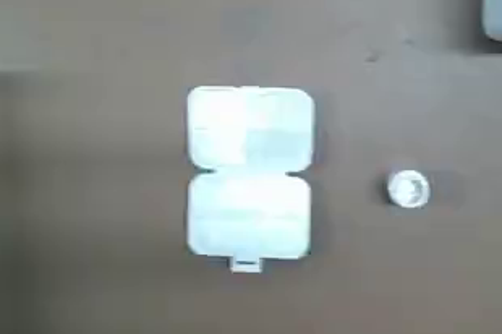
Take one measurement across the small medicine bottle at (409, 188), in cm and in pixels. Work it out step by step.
Physical size ≈ 4.4 cm
Edge pixels: (384, 188), (431, 188)
Size in pixels = 431 - 384 = 47 px
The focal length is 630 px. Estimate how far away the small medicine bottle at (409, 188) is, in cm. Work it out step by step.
Depth = focal length × physical size / size in pixels = 630 × 4.4 / 47 = 59.0 cm
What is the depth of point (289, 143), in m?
0.564
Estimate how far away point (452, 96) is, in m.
0.570
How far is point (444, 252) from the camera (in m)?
0.593
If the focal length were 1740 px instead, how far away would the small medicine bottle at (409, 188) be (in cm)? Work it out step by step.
Depth = focal length × physical size / size in pixels = 1740 × 4.4 / 47 = 162.9 cm
